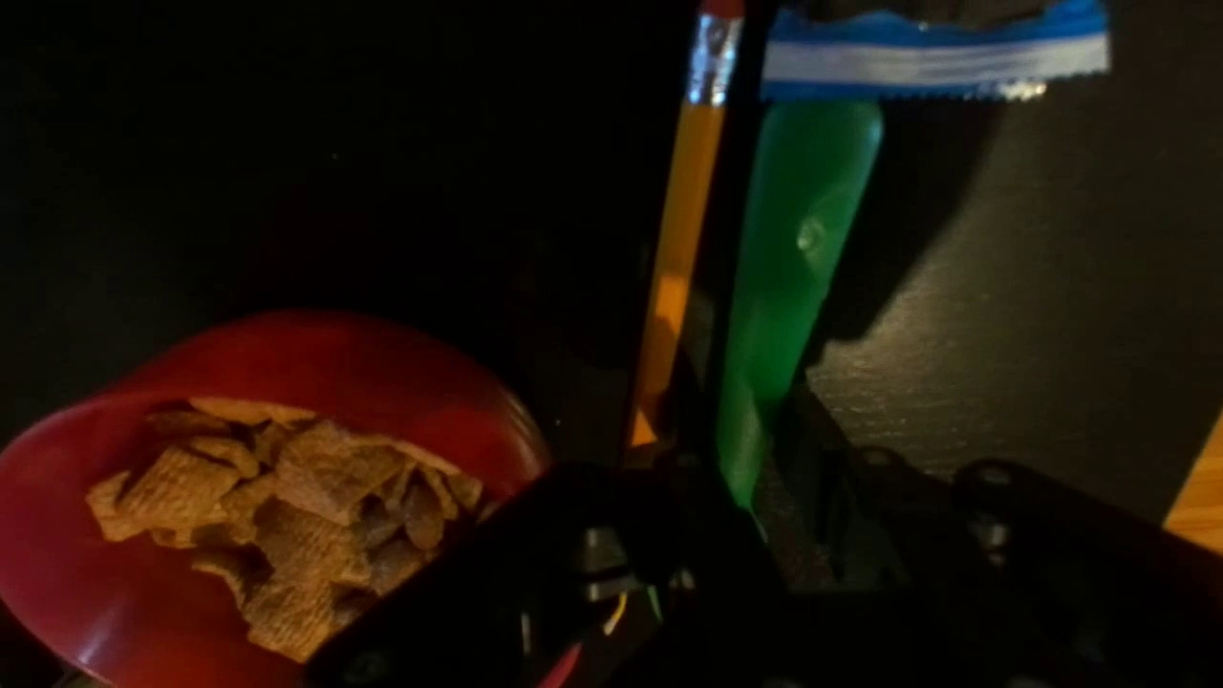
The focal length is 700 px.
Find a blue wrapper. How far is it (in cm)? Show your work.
Location: (936, 59)
Edge pixels: (764, 58), (1110, 48)
Size in the image = sqrt((1110 - 764)^2 + (58 - 48)^2) = 346 px
Real size ≈ 5.4 cm
Distance = focal length * real size / size in the image = 700 * 5.4 / 346 = 10.9 cm
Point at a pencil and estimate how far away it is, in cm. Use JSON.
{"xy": [686, 205], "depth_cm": 14.4}
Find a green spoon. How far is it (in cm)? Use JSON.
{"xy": [802, 214], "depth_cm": 12.7}
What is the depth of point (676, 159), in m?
0.140
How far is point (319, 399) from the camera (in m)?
0.126
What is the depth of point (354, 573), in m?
0.165
